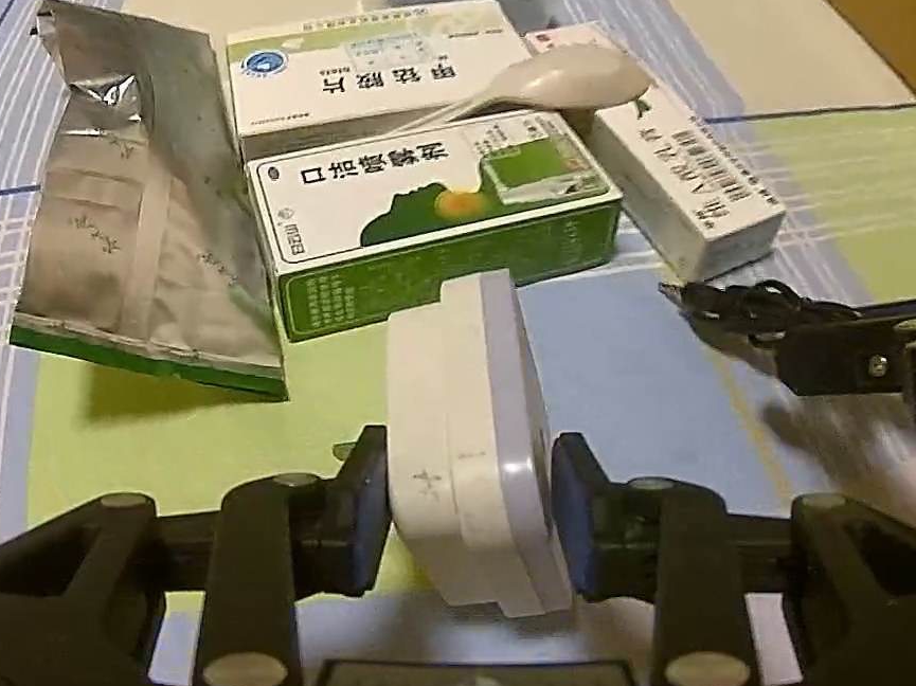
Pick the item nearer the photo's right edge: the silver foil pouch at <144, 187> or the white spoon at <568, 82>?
The white spoon
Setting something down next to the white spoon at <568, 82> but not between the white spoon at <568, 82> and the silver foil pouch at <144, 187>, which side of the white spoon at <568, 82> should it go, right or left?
Right
